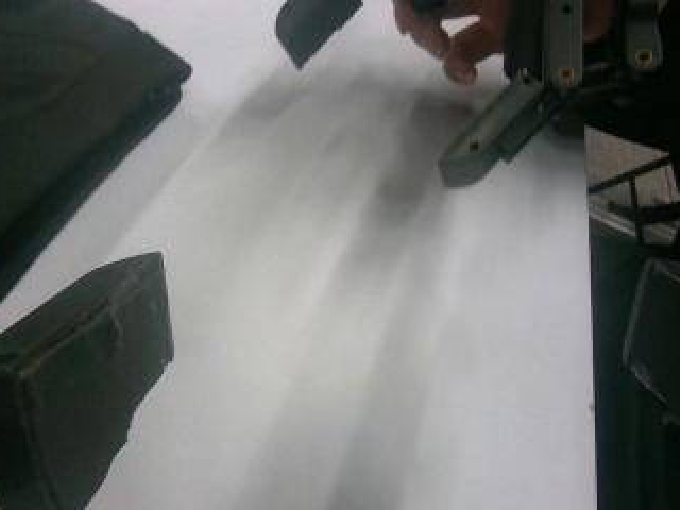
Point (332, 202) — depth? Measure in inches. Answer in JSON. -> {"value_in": 8.4}
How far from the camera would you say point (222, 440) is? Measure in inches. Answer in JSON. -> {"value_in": 5.6}
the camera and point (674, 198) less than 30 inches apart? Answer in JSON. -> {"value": false}
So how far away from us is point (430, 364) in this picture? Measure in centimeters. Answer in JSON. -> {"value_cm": 17.3}
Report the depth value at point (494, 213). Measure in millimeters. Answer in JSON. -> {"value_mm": 232}
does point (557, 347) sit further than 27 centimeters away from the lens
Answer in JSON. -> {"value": false}
